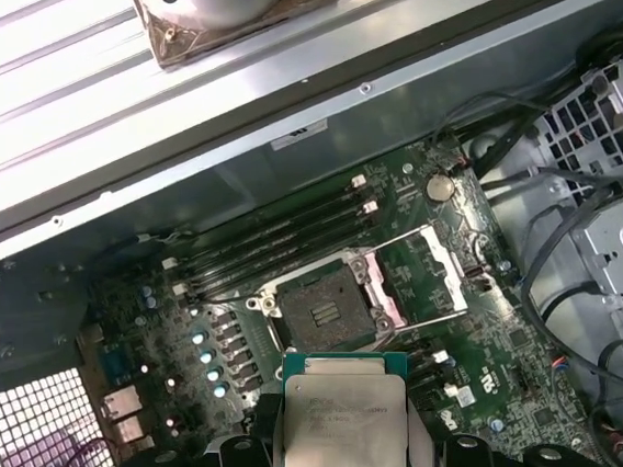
Seen from the camera, the green motherboard at (496, 361) lies at a depth of 0.309 m.
From the look of it, the cpu cover at (453, 270) is 0.269 m from the camera.
distance from the cpu cover at (453, 270) to the green motherboard at (496, 361) is roughly 0.092 m
